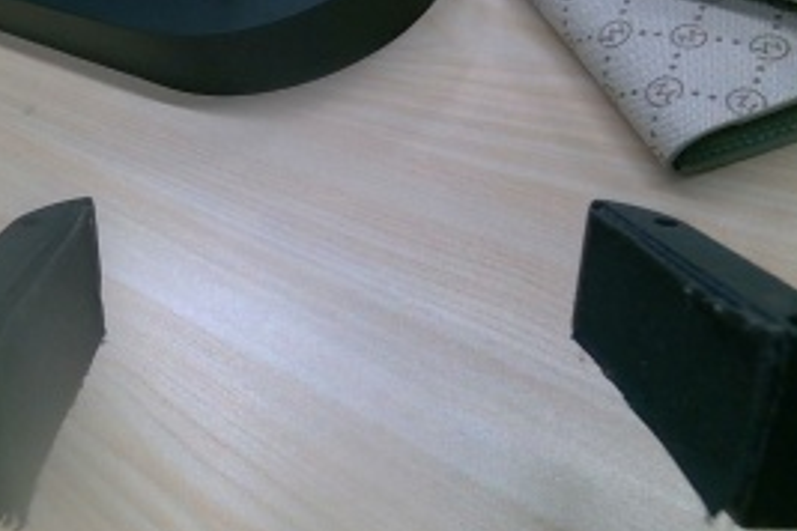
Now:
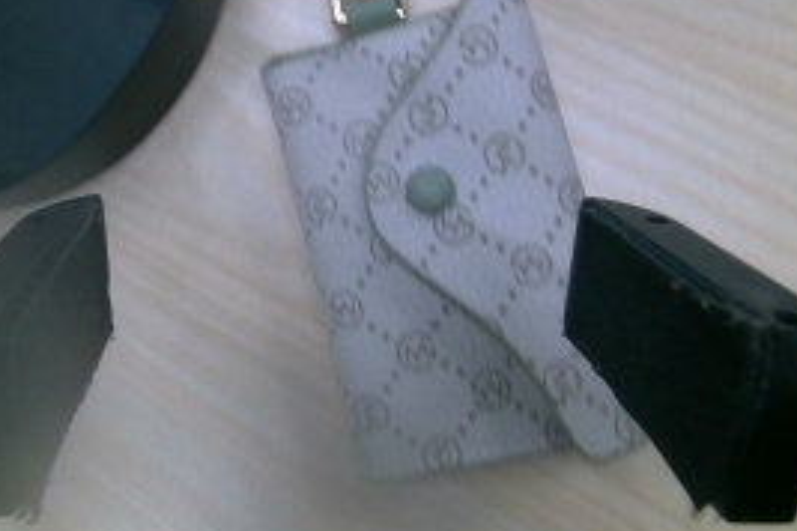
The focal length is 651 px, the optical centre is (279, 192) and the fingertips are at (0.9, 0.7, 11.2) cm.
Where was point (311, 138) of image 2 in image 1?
out of view
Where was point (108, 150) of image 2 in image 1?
[374, 36]
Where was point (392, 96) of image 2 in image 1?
out of view
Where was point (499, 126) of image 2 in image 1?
out of view
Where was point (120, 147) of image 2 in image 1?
[385, 37]
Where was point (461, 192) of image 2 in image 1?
out of view
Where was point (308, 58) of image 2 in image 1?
out of view
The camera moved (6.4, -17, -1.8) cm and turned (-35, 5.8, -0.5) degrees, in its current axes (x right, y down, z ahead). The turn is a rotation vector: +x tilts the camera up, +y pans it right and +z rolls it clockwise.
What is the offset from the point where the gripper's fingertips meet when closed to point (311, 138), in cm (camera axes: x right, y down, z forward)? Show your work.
In image 1: out of view, so can't triangulate
Depth by eye ≈ 15.1 cm
Right of the camera = (x − centre x) × depth / focal length = (311 − 279) × 15.1 / 651 = 0.7 cm
Down from the camera = (y − centre y) × depth / focal length = (138 − 192) × 15.1 / 651 = -1.3 cm
From the fingertips = (right, down, depth) − fingertips = (0.7, -1.3, 15.1) − (0.9, 0.7, 11.2) = (-0.2, -2.0, 3.9) cm
If I closed now, would that point be between the fingertips? no
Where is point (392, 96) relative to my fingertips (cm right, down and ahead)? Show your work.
In image 1: out of view, so can't triangulate
Depth by eye ≈ 14.7 cm
Right of the camera = (x − centre x) × depth / focal length = (392 − 279) × 14.7 / 651 = 2.6 cm
Down from the camera = (y − centre y) × depth / focal length = (96 − 192) × 14.7 / 651 = -2.2 cm
From the fingertips = (right, down, depth) − fingertips = (2.6, -2.2, 14.7) − (0.9, 0.7, 11.2) = (1.7, -2.9, 3.5) cm
If I closed now, would that point be between the fingertips? no
